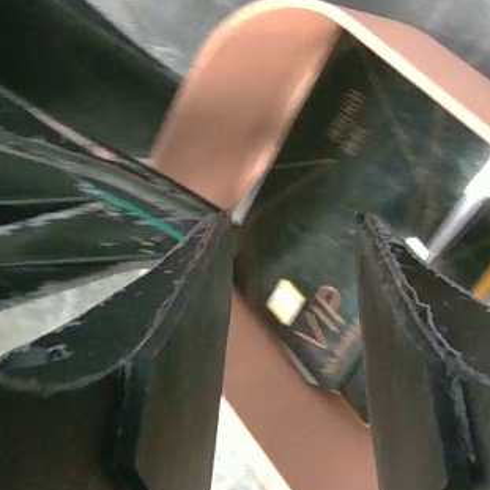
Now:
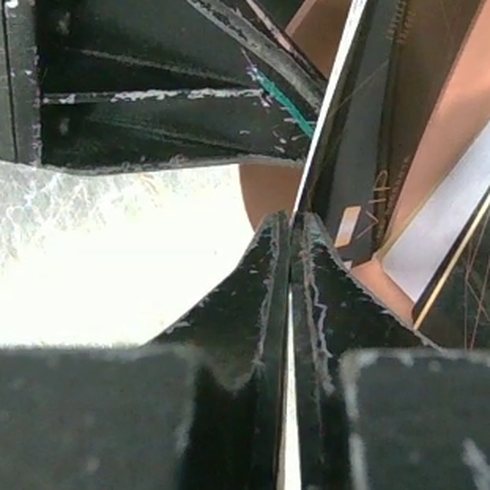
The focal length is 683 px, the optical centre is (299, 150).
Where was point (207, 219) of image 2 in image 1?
hidden
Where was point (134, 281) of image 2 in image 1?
hidden
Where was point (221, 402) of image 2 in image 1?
on the gripper
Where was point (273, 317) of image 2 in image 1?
on the gripper
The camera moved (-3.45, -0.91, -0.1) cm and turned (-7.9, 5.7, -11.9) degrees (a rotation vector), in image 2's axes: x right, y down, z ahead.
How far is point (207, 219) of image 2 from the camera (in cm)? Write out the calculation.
In image 1: hidden, so can't triangulate
Depth by eye ~ 24.8 cm
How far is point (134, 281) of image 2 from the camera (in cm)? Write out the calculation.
In image 1: hidden, so can't triangulate
Depth by eye ~ 27.0 cm
